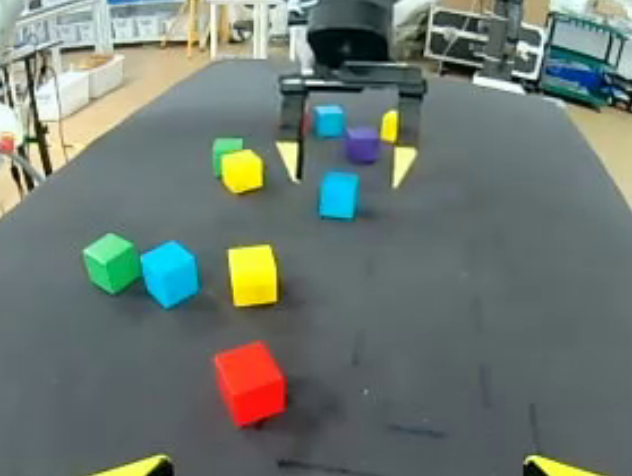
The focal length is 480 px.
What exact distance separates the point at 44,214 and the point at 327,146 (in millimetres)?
327

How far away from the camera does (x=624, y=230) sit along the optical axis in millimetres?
447

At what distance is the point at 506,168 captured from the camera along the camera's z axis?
54.0 cm

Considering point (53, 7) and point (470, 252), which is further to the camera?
point (53, 7)

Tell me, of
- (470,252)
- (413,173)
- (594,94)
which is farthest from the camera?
(594,94)

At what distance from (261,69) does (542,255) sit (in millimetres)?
637

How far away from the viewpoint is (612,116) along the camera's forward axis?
3.48 metres

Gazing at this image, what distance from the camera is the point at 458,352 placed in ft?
0.99

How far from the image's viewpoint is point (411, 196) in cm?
47.0

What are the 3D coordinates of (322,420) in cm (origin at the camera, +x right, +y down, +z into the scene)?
(0.3, 10.2, 25.6)

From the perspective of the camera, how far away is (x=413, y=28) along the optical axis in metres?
3.94

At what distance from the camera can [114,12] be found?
14.218ft

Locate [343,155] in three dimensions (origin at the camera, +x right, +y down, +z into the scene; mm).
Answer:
(30, -95, 544)

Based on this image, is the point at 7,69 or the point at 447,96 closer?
the point at 447,96

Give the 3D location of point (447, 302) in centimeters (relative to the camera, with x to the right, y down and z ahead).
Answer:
(9.6, 4.7, 34.1)

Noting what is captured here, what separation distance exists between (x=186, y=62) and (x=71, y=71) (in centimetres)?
103.8

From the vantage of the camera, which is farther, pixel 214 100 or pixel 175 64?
pixel 175 64

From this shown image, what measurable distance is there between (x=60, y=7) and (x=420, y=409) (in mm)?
3644

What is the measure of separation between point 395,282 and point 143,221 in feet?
0.77

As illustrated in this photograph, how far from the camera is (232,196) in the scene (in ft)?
1.51

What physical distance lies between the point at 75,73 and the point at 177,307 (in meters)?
3.42

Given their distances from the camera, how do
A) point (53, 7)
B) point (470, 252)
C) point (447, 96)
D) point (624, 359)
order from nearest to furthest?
point (624, 359), point (470, 252), point (447, 96), point (53, 7)

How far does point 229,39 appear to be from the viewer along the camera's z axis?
416.8cm
